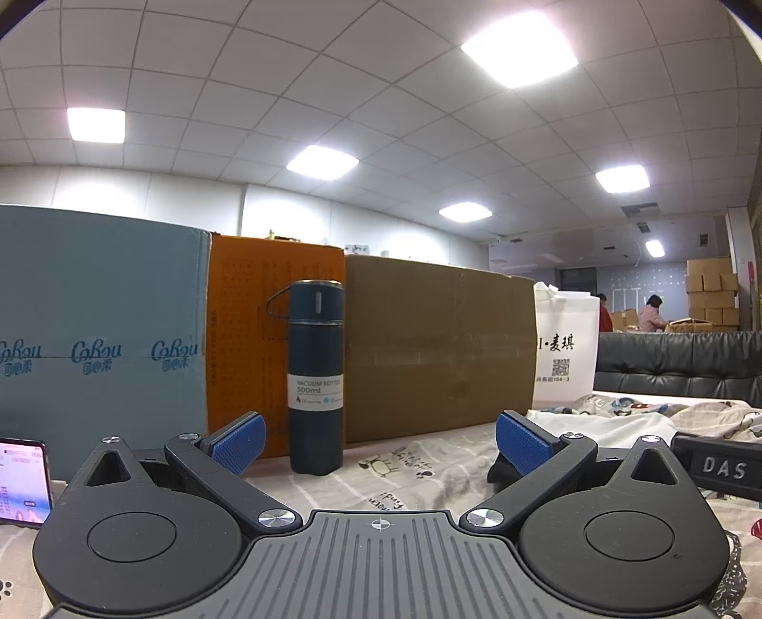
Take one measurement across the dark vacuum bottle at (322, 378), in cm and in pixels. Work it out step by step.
Physical span ~ 6.0 cm
Edges: (287, 378), (343, 378)
Span in pixels = 343 - 287 = 56 px
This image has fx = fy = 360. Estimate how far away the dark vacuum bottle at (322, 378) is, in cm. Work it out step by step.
Distance from the camera = focal length * physical span / span in pixels = 360 * 6.0 / 56 = 38.6 cm
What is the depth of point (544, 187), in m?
3.48
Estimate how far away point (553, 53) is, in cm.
142.1
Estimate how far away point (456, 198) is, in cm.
407.1
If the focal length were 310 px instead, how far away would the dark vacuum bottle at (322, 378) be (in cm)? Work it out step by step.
Distance from the camera = focal length * physical span / span in pixels = 310 * 6.0 / 56 = 33.2 cm
